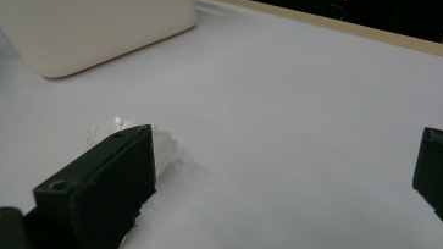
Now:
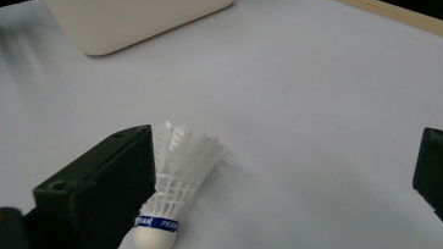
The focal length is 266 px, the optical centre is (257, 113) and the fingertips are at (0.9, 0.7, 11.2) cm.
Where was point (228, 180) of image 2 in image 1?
[185, 177]
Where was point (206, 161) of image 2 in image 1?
[165, 160]
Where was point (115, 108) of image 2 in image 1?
[74, 122]
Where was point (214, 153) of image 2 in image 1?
[171, 153]
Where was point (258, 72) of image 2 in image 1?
[217, 82]
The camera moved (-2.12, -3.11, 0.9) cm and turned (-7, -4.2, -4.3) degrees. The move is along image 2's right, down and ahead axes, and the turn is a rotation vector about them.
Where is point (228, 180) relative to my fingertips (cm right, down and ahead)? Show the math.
Match in image 1: (185, 177)
Lens distortion: small
Without the rotation = (185, 177) rotated by (7, 4.2, 4.3) degrees = (204, 138)
Shift in y = 138 - 180 = -42 px
Pixels from centre = 138 - 113 = 25 px
Depth = (focal length * move down - pixels from centre * move ahead) / shift = (266 * (-3.11) - 25 * 0.9) / (-42) = (-827.26 - 22.5) / (-42) = -849.76 / (-42) = 20.2 cm
Right of the camera = (x - centre x) * depth / focal length = (228 - 257) * 20.2 / 266 = -2.2 cm
Down from the camera = (y - centre y) * depth / focal length = (180 - 113) * 20.2 / 266 = 5.1 cm
Offset = (right, down, depth) - fingertips = (-2.2, 5.1, 20.2) - (0.9, 0.7, 11.2) = (-3.1, 4.4, 9.0) cm
Between the fingers? no
